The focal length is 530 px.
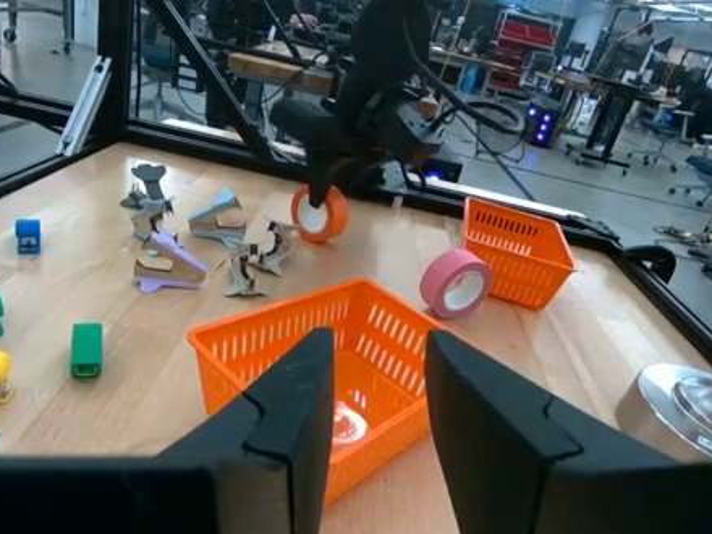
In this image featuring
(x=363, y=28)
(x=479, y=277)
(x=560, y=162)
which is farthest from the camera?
(x=560, y=162)

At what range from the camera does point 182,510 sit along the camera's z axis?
0.03m

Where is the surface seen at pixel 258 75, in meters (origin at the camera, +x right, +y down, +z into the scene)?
(-0.338, -0.659, 1.779)

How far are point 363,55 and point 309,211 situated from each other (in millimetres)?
180

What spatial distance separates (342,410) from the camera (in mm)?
333

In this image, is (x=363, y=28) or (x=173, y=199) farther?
(x=173, y=199)

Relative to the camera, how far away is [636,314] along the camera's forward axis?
1.937ft

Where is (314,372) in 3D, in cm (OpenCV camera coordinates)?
(-0.6, 1.6, 8.1)

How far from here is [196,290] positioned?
0.42m

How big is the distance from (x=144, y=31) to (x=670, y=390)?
0.71m

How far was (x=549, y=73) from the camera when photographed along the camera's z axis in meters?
3.84

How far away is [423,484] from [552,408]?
0.25 metres

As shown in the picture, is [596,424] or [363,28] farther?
[363,28]

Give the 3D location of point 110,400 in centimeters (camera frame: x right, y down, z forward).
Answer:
(-14.2, 7.7, 29.7)

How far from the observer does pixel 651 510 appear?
4.2 cm

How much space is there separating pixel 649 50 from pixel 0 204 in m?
4.31

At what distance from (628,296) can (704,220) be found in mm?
3782

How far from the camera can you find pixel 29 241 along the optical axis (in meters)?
0.41

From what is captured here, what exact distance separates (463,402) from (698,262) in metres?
4.28

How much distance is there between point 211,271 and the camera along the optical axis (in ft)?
1.50

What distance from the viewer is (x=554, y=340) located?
49.1 cm

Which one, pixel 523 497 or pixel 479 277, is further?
pixel 479 277

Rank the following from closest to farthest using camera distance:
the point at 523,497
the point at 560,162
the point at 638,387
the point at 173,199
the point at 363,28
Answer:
the point at 523,497 → the point at 638,387 → the point at 363,28 → the point at 173,199 → the point at 560,162
